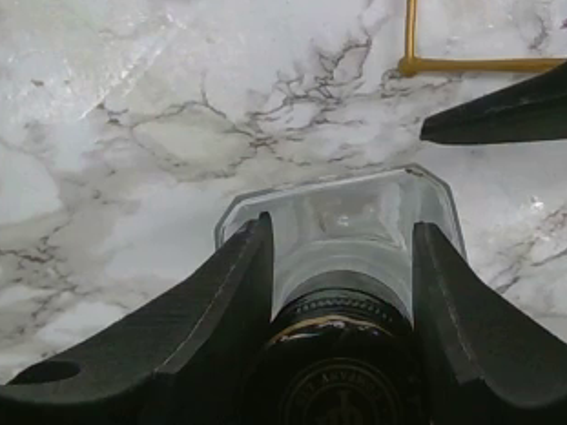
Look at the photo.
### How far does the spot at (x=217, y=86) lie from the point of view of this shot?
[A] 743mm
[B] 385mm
B

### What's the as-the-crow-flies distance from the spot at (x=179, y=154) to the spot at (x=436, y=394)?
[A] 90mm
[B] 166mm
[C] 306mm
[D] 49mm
C

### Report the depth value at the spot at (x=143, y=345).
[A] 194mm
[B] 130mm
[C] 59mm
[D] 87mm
D

